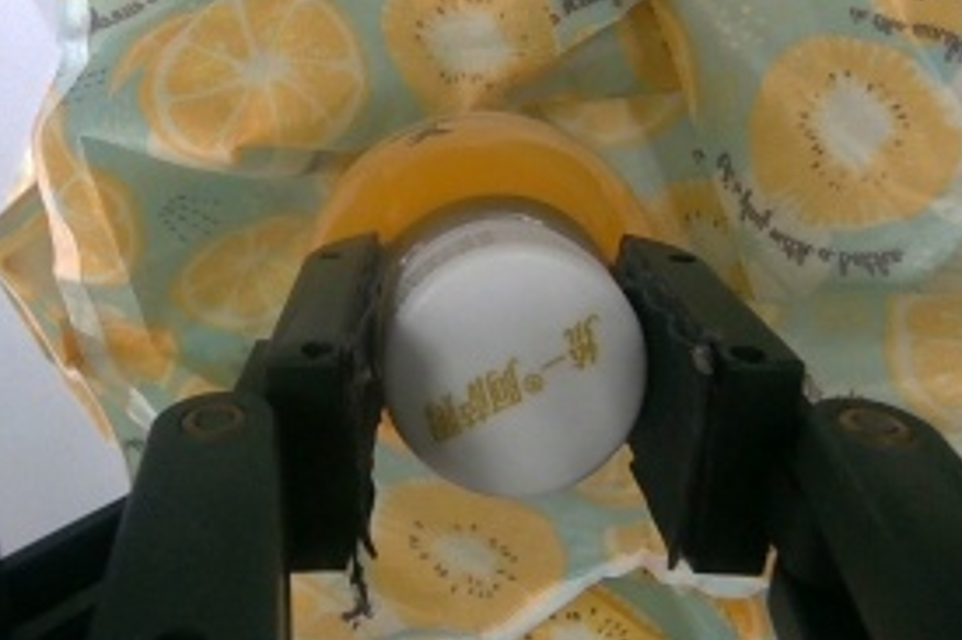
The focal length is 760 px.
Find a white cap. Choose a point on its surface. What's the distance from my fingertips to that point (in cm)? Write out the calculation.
Where the fingertips would meet: pixel (482, 309), depth ≈ 11.2 cm
White cap: pixel (512, 347), depth ≈ 8.6 cm
Forward = object depth - fingertip depth = 8.6 - 11.2 = -2.6 cm
Right of the fingertips ≈ 0.1 cm
Down from the fingertips ≈ 0.3 cm
Total distance = √(forward² + right² + down²) = √((-2.6)² + 0.1² + 0.3²) = 2.6 cm
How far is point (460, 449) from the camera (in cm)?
8.8
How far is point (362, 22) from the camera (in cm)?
17.0
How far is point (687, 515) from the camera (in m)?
0.079
